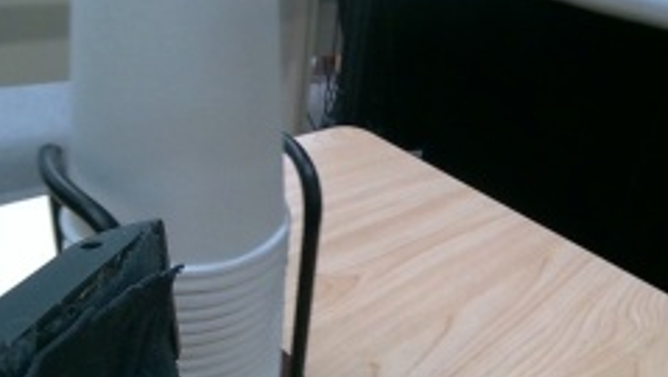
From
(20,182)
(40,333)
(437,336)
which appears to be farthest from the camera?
(20,182)

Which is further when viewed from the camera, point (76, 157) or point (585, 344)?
point (585, 344)

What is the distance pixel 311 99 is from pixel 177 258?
177.2 centimetres

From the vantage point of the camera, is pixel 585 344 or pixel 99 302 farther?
pixel 585 344

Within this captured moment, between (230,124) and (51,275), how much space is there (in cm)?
11.5

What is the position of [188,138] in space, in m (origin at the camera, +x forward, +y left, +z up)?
(0.179, 0.040, 0.014)

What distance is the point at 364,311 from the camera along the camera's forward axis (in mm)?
350

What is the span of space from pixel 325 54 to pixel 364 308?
1.581 meters

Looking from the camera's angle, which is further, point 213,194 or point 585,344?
point 585,344

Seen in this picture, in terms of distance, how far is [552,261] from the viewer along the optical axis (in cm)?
41.9

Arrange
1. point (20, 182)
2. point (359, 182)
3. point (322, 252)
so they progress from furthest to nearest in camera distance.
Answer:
point (20, 182) > point (359, 182) > point (322, 252)

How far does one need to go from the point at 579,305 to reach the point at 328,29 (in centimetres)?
156.2

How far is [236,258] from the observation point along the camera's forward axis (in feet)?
0.651

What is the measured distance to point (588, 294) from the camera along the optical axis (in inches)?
15.19

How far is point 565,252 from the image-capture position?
1.414 ft

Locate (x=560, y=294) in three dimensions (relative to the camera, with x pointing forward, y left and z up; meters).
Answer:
(0.383, -0.150, -0.070)

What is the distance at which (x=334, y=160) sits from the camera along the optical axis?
20.58 inches

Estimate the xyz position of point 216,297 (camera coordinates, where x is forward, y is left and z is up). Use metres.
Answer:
(0.200, 0.037, -0.035)

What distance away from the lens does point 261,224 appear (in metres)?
0.203

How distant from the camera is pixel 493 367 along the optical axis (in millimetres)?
318

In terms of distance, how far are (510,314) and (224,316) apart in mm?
215

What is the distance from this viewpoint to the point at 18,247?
375 mm
